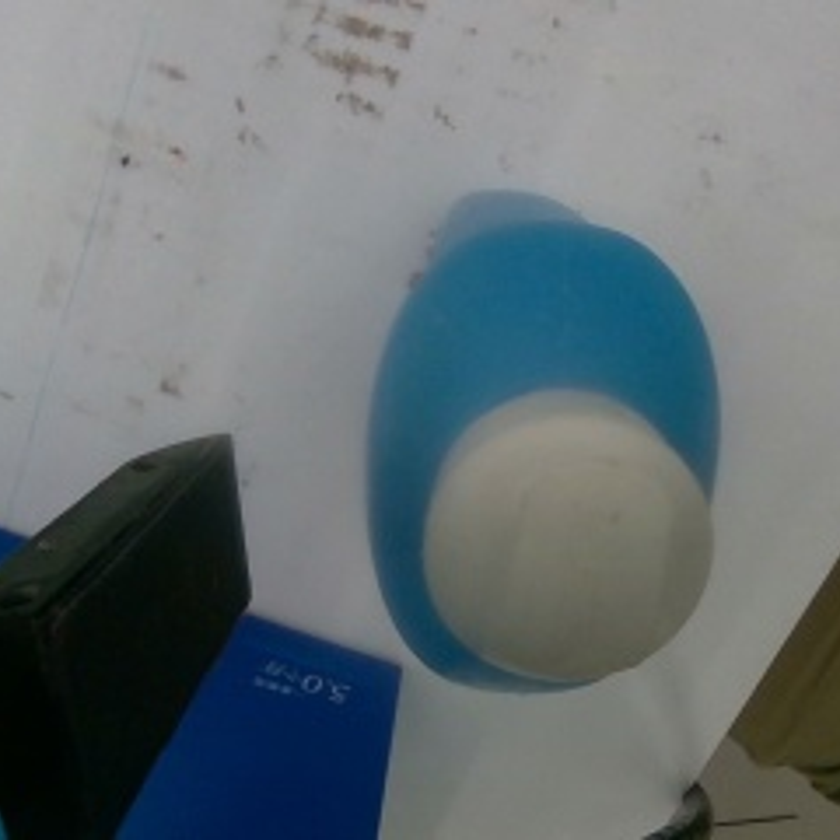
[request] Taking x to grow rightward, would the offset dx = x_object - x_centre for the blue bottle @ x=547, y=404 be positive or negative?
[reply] Positive.
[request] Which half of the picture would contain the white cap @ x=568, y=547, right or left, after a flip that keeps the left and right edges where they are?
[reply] Right.
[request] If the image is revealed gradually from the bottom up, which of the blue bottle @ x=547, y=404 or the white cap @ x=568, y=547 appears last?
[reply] The blue bottle.
